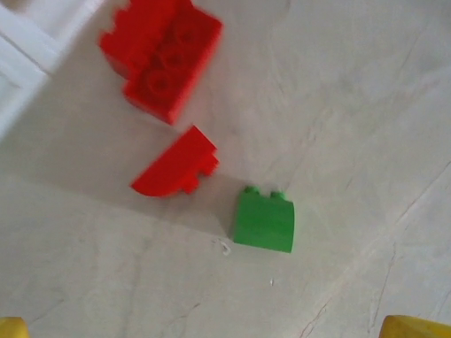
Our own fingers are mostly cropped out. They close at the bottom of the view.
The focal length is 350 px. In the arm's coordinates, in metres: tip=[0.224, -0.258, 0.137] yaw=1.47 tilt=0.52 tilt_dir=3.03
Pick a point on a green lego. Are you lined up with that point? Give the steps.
Green lego: pixel (264, 223)
Spot straight below the gripper: (200, 275)
Error right in the picture ≈ 0.034 m
Error up in the picture ≈ 0.032 m
Picture right, in the arm's axes = (cos(yaw), sin(yaw)) = (cos(1.47), sin(1.47)) = (0.101, 0.995)
Picture up, in the arm's axes = (-sin(yaw), cos(yaw)) = (-0.995, 0.101)
Move = error right · picture right + error up · picture up = 0.034 · (0.101, 0.995) + 0.032 · (-0.995, 0.101) = (-0.028, 0.037) m
New position = tip + move = (0.224, -0.258) + (-0.028, 0.037) = (0.196, -0.221) m
Distance to move = √((-0.028)² + 0.037²) = 0.046 m
Lined up (within 0.02 m)? 0.046 ≥ 0.02, so no
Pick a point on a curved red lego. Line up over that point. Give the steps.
Curved red lego: pixel (174, 164)
Spot straight below the gripper: (200, 275)
Error right in the picture ≈ -0.013 m
Error up in the picture ≈ 0.063 m
Picture right, in the arm's axes = (cos(yaw), sin(yaw)) = (cos(1.47), sin(1.47)) = (0.101, 0.995)
Picture up, in the arm's axes = (-sin(yaw), cos(yaw)) = (-0.995, 0.101)
Move = error right · picture right + error up · picture up = -0.013 · (0.101, 0.995) + 0.063 · (-0.995, 0.101) = (-0.064, -0.007) m
New position = tip + move = (0.224, -0.258) + (-0.064, -0.007) = (0.160, -0.265) m
Distance to move = √((-0.064)² + (-0.007)²) = 0.064 m
Lined up already (within 0.02 m)? 0.064 ≥ 0.02, so no
